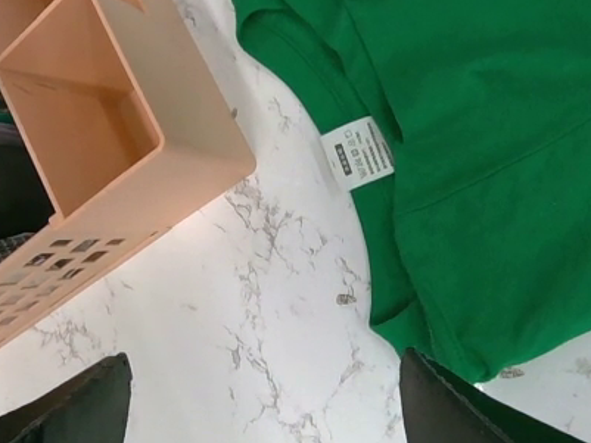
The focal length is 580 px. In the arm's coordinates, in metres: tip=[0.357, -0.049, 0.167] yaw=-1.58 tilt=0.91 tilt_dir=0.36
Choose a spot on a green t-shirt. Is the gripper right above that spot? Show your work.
Green t-shirt: pixel (544, 83)
Spot straight below the gripper: (392, 319)
Error right in the image ~ 0.066 m
Error up in the image ~ 0.102 m
Image right, in the arm's axes = (cos(yaw), sin(yaw)) = (cos(-1.58), sin(-1.58)) = (-0.009, -1.000)
Image up, in the arm's axes = (-sin(yaw), cos(yaw)) = (1.000, -0.009)
Move = error right * image right + error up * image up = 0.066 * (-0.009, -1.000) + 0.102 * (1.000, -0.009) = (0.101, -0.067) m
Target = tip + move = (0.357, -0.049) + (0.101, -0.067) = (0.458, -0.116) m
Distance to move = sqrt(0.101**2 + (-0.067)**2) = 0.121 m
Lined up (within 0.02 m)? 0.121 >= 0.02, so no
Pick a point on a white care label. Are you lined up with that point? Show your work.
White care label: pixel (357, 149)
Spot straight below the gripper: (392, 319)
Error right in the image ~ -0.018 m
Error up in the image ~ 0.082 m
Image right, in the arm's axes = (cos(yaw), sin(yaw)) = (cos(-1.58), sin(-1.58)) = (-0.009, -1.000)
Image up, in the arm's axes = (-sin(yaw), cos(yaw)) = (1.000, -0.009)
Move = error right * image right + error up * image up = -0.018 * (-0.009, -1.000) + 0.082 * (1.000, -0.009) = (0.082, 0.017) m
Target = tip + move = (0.357, -0.049) + (0.082, 0.017) = (0.439, -0.032) m
Distance to move = sqrt(0.082**2 + 0.017**2) = 0.084 m
Lined up (within 0.02 m)? 0.084 >= 0.02, so no
